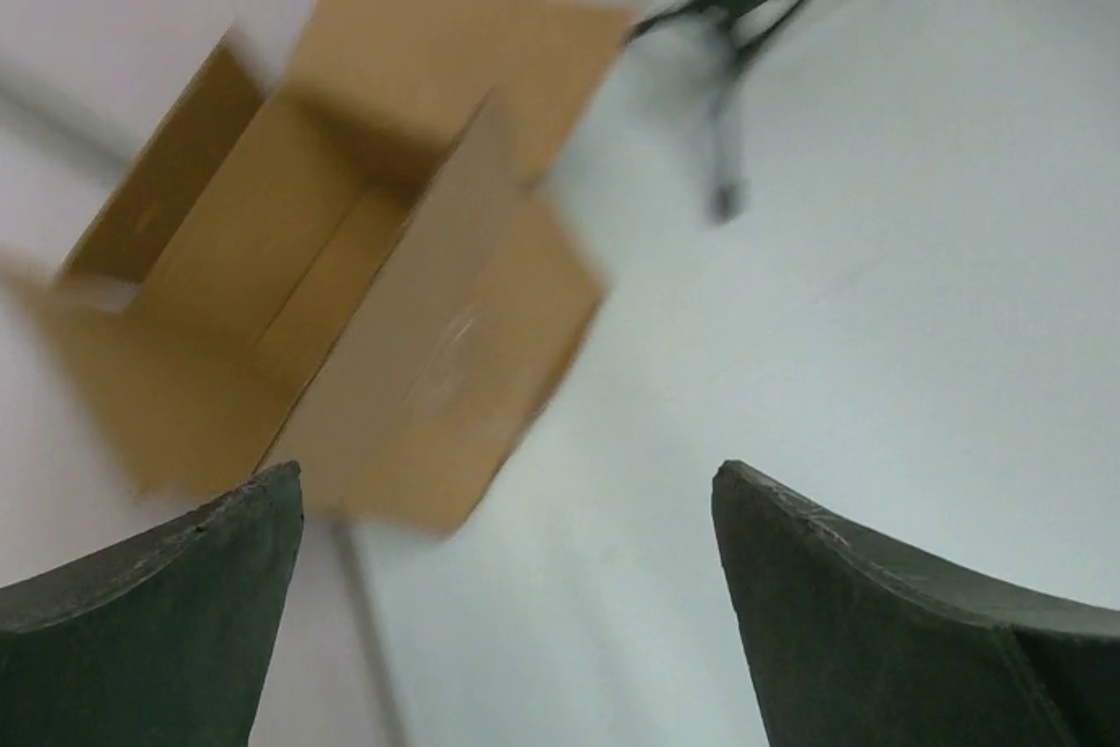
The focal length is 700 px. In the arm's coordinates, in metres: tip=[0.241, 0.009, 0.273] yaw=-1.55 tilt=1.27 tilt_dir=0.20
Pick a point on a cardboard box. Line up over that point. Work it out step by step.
Cardboard box: at (343, 336)
Going straight down, the gripper lands at: (772, 576)
Gap right in the picture ≈ -0.099 m
Gap up in the picture ≈ 0.075 m
Picture right, in the arm's axes = (cos(yaw), sin(yaw)) = (cos(-1.55), sin(-1.55)) = (0.021, -1.000)
Picture up, in the arm's axes = (-sin(yaw), cos(yaw)) = (1.000, 0.021)
Move = gap right × picture right + gap up × picture up = -0.099 × (0.021, -1.000) + 0.075 × (1.000, 0.021) = (0.073, 0.101) m
Target = tip + move = (0.241, 0.009) + (0.073, 0.101) = (0.314, 0.110) m
Length of the move = √(0.073² + 0.101²) = 0.125 m
Lined up before the move (within 0.02 m)? 0.125 ≥ 0.02, so no
